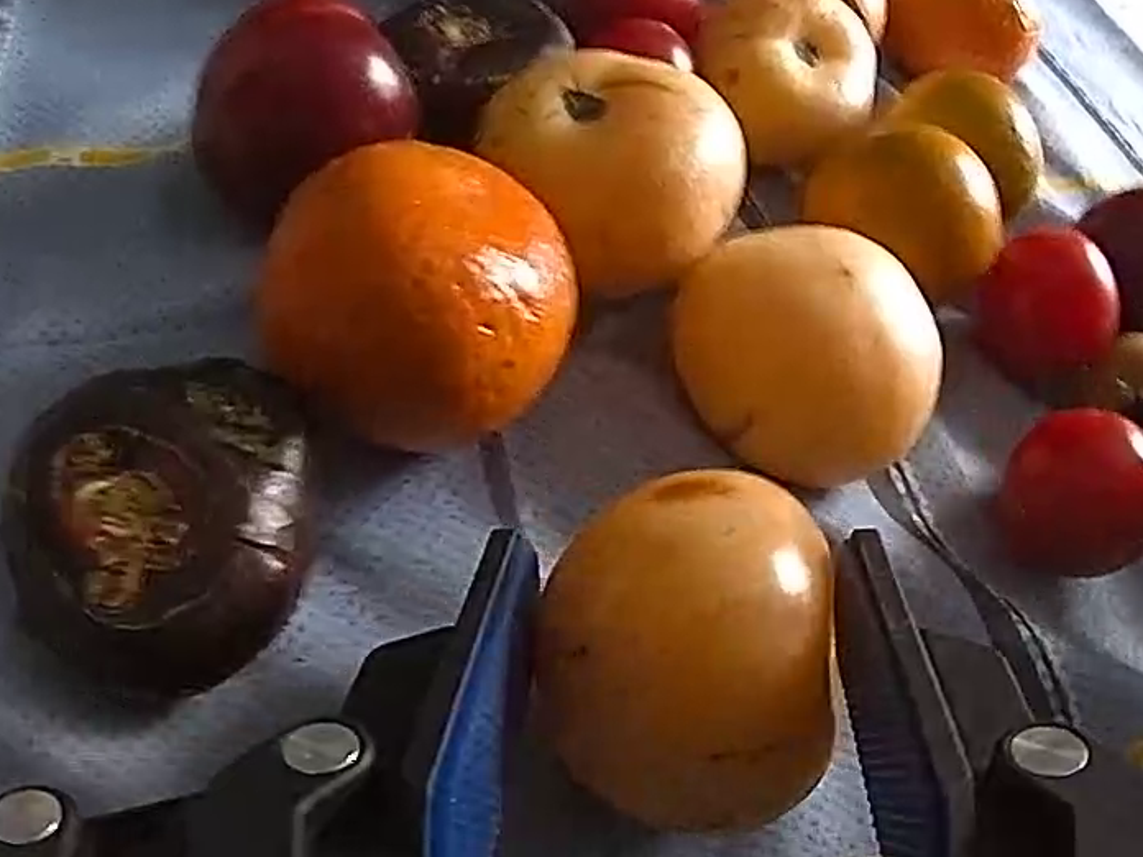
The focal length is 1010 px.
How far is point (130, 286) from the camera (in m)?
0.151
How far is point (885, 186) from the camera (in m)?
0.188
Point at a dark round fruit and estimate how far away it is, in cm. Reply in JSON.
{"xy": [160, 526], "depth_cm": 10.7}
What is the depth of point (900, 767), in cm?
8.4
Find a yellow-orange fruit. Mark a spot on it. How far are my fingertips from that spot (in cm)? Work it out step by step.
Where the fingertips would meet: pixel (685, 565), depth ≈ 13.1 cm
Yellow-orange fruit: pixel (685, 673), depth ≈ 9.7 cm
Forward = object depth - fingertip depth = 9.7 - 13.1 = -3.4 cm
Right of the fingertips ≈ 0.0 cm
Down from the fingertips ≈ 0.3 cm
Distance = √(forward² + right² + down²) = √((-3.4)² + 0.0² + 0.3²) = 3.4 cm
